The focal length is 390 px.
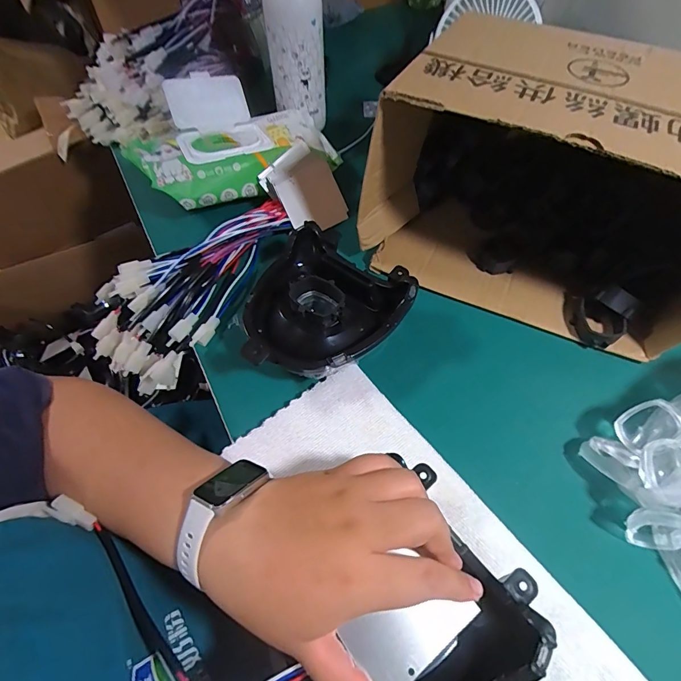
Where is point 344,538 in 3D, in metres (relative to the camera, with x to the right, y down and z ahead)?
(0.002, 0.100, 0.199)

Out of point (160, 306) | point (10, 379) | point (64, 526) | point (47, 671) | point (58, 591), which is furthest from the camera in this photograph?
point (160, 306)

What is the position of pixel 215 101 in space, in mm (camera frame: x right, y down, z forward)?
(-143, -273, 449)

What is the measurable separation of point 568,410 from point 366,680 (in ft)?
0.83

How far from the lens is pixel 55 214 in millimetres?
735

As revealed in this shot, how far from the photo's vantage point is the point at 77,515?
0.845 ft

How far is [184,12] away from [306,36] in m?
0.23

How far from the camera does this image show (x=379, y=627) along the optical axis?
0.696ft

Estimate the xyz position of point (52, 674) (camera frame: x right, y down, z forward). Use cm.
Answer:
(-14.0, 16.2, 19.1)

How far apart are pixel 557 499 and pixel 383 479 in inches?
6.72

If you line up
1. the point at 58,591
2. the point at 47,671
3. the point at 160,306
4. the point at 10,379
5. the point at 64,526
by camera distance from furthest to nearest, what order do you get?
1. the point at 160,306
2. the point at 10,379
3. the point at 64,526
4. the point at 58,591
5. the point at 47,671

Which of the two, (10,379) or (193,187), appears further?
(193,187)

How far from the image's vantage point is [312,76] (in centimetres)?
47.1

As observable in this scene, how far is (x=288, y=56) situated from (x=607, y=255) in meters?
0.40

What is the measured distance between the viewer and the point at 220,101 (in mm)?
449

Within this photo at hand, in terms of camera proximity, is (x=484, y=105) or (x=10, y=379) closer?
(x=484, y=105)

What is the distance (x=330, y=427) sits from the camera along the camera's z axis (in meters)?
0.32

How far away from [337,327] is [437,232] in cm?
17.8

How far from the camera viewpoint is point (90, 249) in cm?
76.1

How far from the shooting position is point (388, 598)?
0.19m

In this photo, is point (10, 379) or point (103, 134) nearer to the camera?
point (10, 379)

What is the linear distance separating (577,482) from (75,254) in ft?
2.88

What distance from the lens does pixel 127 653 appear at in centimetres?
22.9
